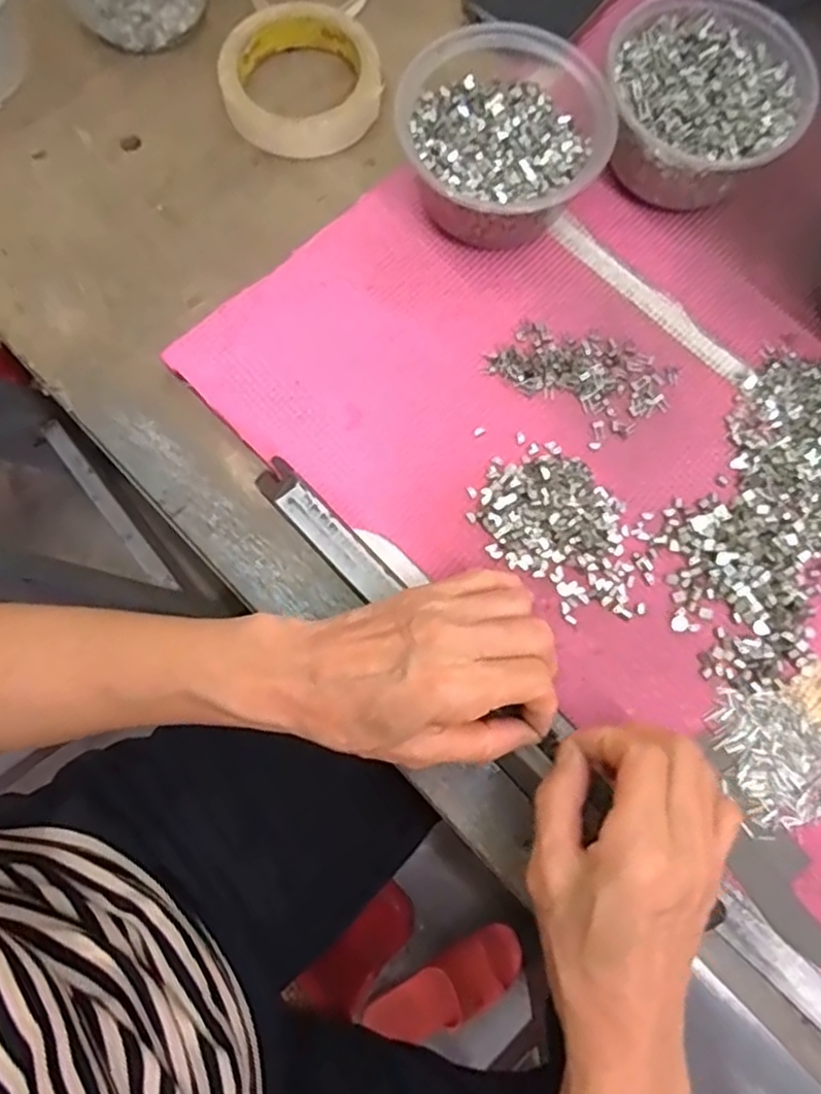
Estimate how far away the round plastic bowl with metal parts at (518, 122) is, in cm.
40.2
